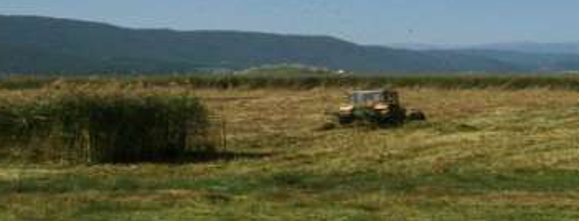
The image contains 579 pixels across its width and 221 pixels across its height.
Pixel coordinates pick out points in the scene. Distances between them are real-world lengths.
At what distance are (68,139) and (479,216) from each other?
15.5 meters

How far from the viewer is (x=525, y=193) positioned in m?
20.4

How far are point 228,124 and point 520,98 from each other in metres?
28.6

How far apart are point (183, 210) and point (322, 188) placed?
4445mm

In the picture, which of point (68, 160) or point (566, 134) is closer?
point (68, 160)

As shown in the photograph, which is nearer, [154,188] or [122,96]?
[154,188]

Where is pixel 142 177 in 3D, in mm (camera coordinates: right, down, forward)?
(-3302, 1506, 25556)

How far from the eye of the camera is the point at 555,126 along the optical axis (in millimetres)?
42056

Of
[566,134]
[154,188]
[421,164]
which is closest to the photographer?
[154,188]

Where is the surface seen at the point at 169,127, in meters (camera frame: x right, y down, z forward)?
(-3.36, 0.48, 31.61)

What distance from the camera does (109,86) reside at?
3421 centimetres

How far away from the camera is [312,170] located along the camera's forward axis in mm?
26552

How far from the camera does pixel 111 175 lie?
2594 cm

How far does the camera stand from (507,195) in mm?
20157

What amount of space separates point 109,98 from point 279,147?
239 inches

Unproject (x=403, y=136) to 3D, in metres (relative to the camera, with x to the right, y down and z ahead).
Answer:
(3.95, 0.89, 38.71)

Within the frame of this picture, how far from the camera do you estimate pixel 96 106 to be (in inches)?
1207

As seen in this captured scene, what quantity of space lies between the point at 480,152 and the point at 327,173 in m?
7.01

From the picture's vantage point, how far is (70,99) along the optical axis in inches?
1213

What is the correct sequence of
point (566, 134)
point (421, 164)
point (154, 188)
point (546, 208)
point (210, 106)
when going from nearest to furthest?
point (546, 208)
point (154, 188)
point (421, 164)
point (566, 134)
point (210, 106)

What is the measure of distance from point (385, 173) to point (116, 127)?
8404mm

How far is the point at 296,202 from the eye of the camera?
1947 cm

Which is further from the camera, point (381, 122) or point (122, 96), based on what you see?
point (381, 122)
